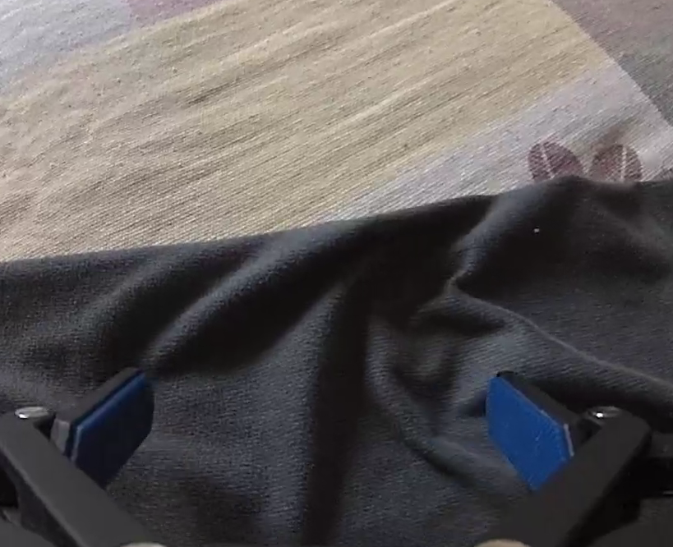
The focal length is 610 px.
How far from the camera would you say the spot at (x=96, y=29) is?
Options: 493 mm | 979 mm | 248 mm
248 mm
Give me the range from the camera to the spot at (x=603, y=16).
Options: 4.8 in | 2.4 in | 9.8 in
9.8 in
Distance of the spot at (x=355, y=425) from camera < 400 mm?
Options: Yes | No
Yes
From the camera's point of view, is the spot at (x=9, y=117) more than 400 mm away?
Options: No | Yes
No
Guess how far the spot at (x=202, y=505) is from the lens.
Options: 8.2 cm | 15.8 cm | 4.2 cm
15.8 cm
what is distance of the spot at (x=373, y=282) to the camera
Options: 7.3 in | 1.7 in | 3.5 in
7.3 in
